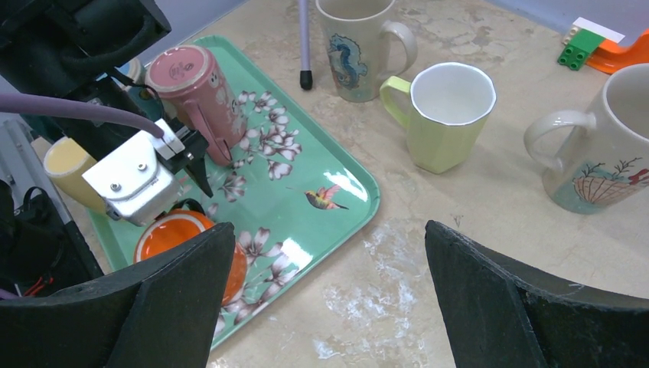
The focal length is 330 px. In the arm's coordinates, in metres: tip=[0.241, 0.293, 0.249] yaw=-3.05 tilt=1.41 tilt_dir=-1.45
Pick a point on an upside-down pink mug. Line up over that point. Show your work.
Upside-down pink mug: at (200, 85)
Where the gripper would land: (356, 340)
Error right in the image ~ -0.157 m
Error up in the image ~ 0.243 m
Image right, in the arm's axes = (cos(yaw), sin(yaw)) = (cos(-3.05), sin(-3.05)) = (-0.996, -0.091)
Image up, in the arm's axes = (-sin(yaw), cos(yaw)) = (0.091, -0.996)
Move = error right * image right + error up * image up = -0.157 * (-0.996, -0.091) + 0.243 * (0.091, -0.996) = (0.178, -0.228) m
New position = tip + move = (0.241, 0.293) + (0.178, -0.228) = (0.419, 0.065) m
Length of the move = sqrt(0.178**2 + (-0.228)**2) = 0.289 m
Lined up before moving (within 0.02 m)? 0.289 >= 0.02, so no
